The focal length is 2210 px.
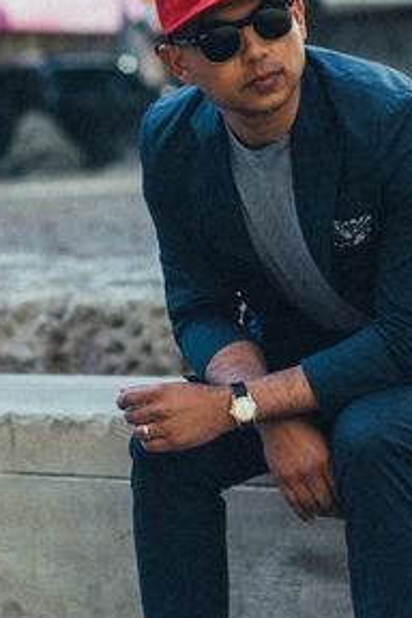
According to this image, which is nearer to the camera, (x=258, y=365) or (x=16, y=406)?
(x=258, y=365)

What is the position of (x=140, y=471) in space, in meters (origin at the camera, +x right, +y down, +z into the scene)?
(-0.11, 0.28, 3.90)

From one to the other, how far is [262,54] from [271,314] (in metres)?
0.54

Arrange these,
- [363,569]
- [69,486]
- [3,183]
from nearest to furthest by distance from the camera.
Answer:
[363,569] → [69,486] → [3,183]

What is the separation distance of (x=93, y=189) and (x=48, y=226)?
27.2ft

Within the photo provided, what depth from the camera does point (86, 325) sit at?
226 inches

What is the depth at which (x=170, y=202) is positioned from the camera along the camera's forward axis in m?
3.91

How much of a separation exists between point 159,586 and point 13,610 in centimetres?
80

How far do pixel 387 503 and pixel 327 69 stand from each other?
750 millimetres

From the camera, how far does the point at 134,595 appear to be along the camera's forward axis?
14.5 feet

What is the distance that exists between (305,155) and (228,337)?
39 cm

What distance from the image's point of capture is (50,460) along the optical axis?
4.49 meters

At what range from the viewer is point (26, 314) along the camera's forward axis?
5.85m

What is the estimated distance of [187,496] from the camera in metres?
3.89

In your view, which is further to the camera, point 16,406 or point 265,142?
point 16,406

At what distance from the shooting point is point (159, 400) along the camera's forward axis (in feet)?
12.3

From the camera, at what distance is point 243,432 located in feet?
12.8

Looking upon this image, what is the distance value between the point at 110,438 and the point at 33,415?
19 centimetres

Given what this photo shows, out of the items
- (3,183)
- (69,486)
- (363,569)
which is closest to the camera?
(363,569)

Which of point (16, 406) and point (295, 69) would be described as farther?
point (16, 406)

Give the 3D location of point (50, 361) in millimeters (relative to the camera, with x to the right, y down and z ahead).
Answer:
(-407, 136, 5812)

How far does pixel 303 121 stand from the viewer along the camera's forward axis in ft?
12.3

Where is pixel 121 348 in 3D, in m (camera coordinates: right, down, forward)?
(-0.22, 0.10, 5.73)
